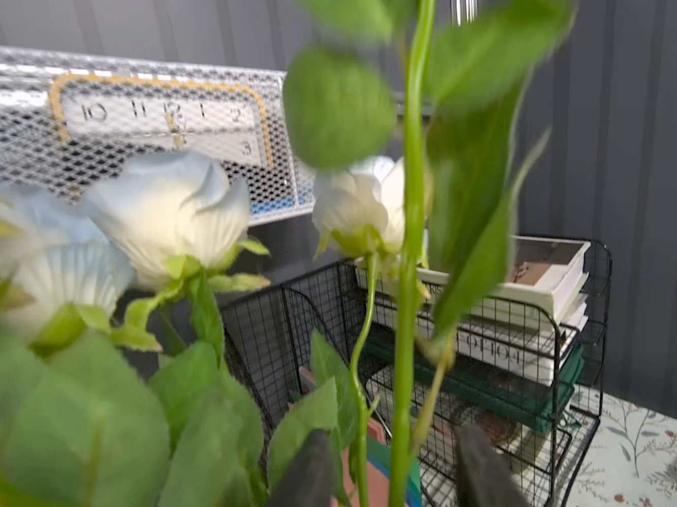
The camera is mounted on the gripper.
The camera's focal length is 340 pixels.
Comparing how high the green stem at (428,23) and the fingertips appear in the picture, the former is higher.
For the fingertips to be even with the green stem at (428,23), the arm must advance 1.4 in.
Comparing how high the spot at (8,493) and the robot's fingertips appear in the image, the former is lower.
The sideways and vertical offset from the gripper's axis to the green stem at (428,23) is 0.4 in to the right and 3.8 in up.
